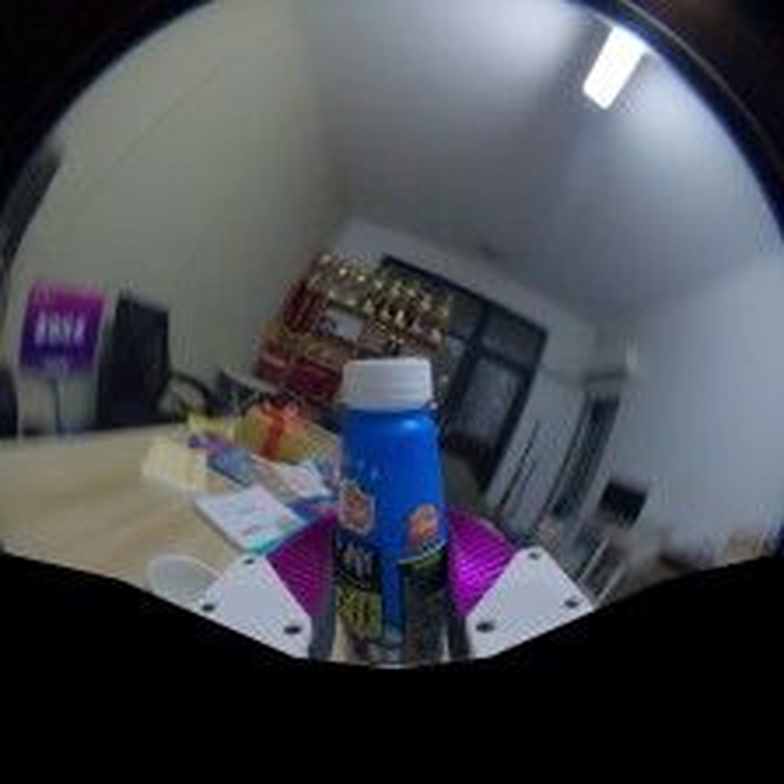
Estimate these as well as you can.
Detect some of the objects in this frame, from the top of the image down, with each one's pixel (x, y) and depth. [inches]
gold trophy: [316, 278], 131.0 in
gold trophy: [379, 281], 132.1 in
gold trophy: [393, 295], 131.0 in
wooden display shelf: [327, 351], 130.3 in
white air conditioner: [610, 369], 113.0 in
gold gift box: [267, 432], 31.2 in
white booklet: [306, 481], 29.6 in
black monitor: [621, 502], 78.2 in
white booklet: [253, 519], 18.1 in
white cup: [180, 579], 6.5 in

